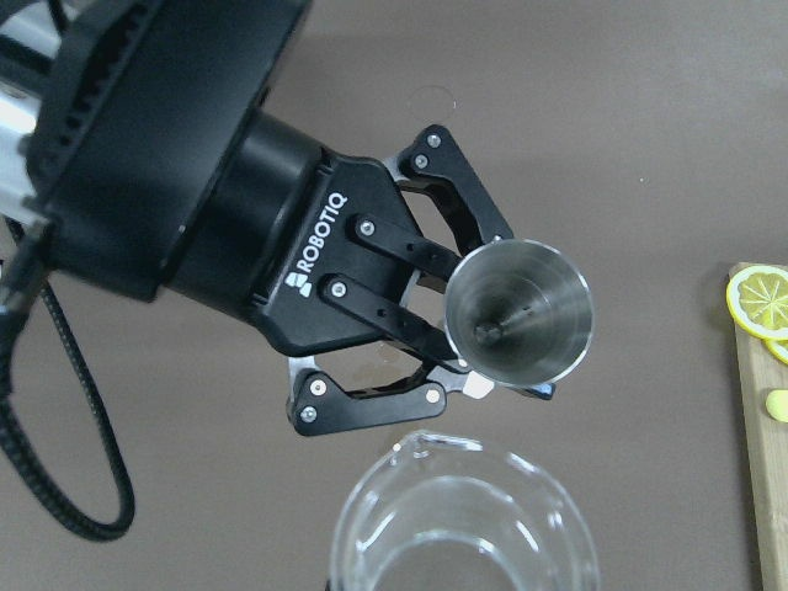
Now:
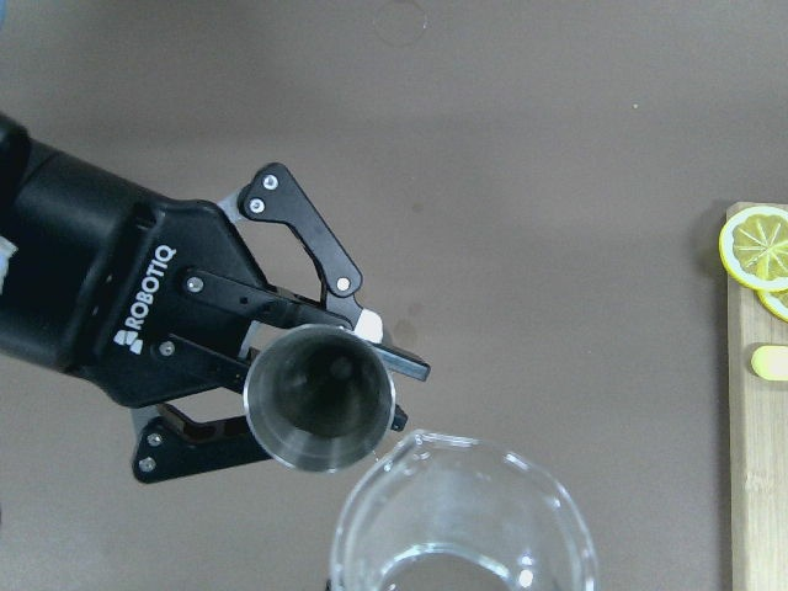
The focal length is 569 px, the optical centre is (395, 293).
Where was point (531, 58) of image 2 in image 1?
[548, 138]
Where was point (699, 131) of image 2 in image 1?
[699, 203]
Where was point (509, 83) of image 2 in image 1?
[529, 157]
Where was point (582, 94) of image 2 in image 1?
[594, 168]
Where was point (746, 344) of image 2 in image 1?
[759, 388]
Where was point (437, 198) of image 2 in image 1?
hidden
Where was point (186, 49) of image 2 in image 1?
hidden
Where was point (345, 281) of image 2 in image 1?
moved
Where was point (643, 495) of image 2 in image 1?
[672, 537]
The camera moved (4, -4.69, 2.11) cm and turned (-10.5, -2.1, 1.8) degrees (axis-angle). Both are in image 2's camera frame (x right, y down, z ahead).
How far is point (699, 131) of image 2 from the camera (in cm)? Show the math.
Same point in image 1: (699, 203)
Lens distortion: small
Without the rotation = (699, 203) rotated by (10.5, 2.1, -1.8) degrees = (738, 78)
Disparity in y = 78 - 131 = -53 px
Pixels from centre = 78 - 293 = -215 px
Depth = (focal length * move down - pixels from centre * move ahead) / disparity = (569 * (-4.69) - (-215) * 2.11) / (-53) = (-2668.61 - (-453.65)) / (-53) = -2214.96 / (-53) = 41.8 cm
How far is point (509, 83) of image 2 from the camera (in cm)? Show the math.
Same point in image 1: (529, 157)
Lens distortion: small
Without the rotation = (529, 157) rotated by (10.5, 2.1, -1.8) degrees = (554, 33)
Disparity in y = 33 - 83 = -50 px
Pixels from centre = 33 - 293 = -260 px
Depth = (focal length * move down - pixels from centre * move ahead) / disparity = (569 * (-4.69) - (-260) * 2.11) / (-50) = (-2668.61 - (-548.6)) / (-50) = -2120.01 / (-50) = 42.4 cm
